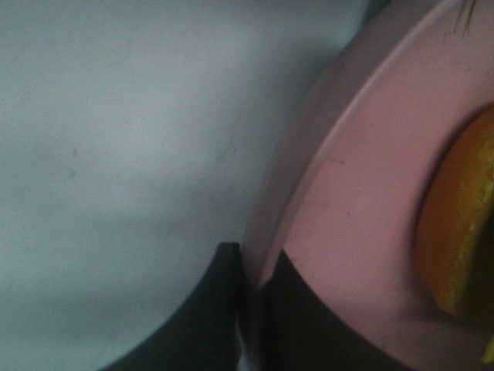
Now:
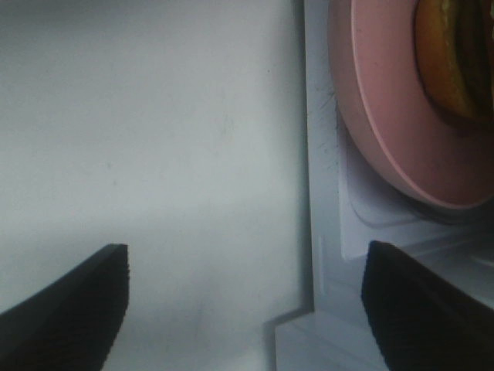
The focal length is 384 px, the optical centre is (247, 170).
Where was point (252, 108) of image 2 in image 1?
[257, 137]
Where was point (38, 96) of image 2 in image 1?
[16, 40]
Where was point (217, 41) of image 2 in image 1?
[250, 51]
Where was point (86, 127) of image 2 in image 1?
[61, 96]
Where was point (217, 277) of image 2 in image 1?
[146, 304]
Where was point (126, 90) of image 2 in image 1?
[125, 69]
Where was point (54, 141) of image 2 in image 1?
[15, 99]
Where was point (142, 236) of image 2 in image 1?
[79, 237]
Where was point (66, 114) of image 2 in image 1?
[42, 72]
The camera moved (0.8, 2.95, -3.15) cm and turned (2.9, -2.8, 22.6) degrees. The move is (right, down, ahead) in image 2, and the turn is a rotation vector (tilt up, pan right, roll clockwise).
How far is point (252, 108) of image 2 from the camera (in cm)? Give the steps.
In image 1: (257, 137)
Lens distortion: small
With the camera's turn undone = (257, 137) rotated by (-2.9, 2.8, -22.6) degrees = (266, 151)
Shift in y = 151 - 108 = 43 px
Pixels from centre = 151 - 170 = -19 px
Depth = (focal length · move down - pixels from centre · move ahead) / shift = (384 · 2.95 - (-19) · (-3.15)) / 43 = (1132.8 - 59.85) / 43 = 1072.95 / 43 = 25.0 cm
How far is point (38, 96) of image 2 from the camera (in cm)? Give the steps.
In image 1: (16, 40)
Lens distortion: small
With the camera's turn undone = (16, 40) rotated by (-2.9, 2.8, -22.6) degrees = (16, 155)
Shift in y = 155 - 96 = 59 px
Pixels from centre = 155 - 170 = -15 px
Depth = (focal length · move down - pixels from centre · move ahead) / shift = (384 · 2.95 - (-15) · (-3.15)) / 59 = (1132.8 - 47.25) / 59 = 1085.55 / 59 = 18.4 cm
